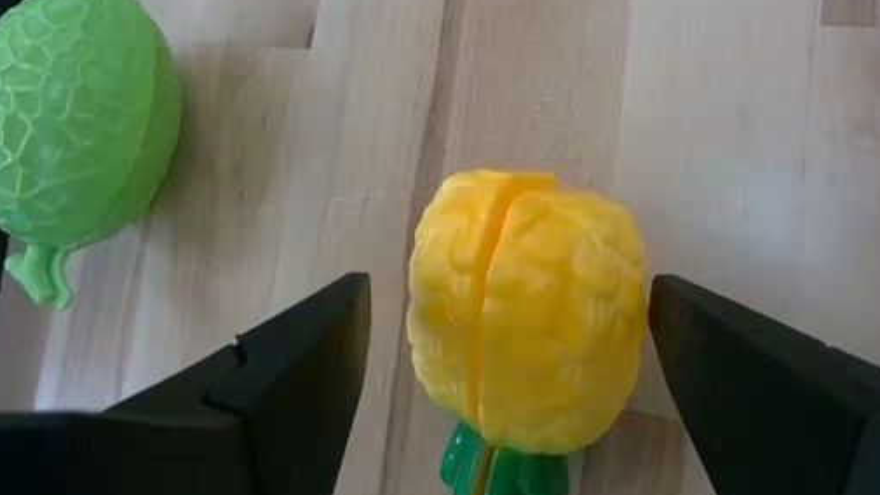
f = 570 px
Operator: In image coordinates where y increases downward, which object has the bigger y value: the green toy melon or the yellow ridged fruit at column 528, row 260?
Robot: the yellow ridged fruit
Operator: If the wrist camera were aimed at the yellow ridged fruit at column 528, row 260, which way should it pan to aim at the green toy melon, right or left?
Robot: left
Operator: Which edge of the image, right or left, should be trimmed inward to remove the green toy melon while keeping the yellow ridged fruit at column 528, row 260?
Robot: left
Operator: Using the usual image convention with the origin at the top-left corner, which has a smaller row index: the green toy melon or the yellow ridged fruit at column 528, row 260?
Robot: the green toy melon
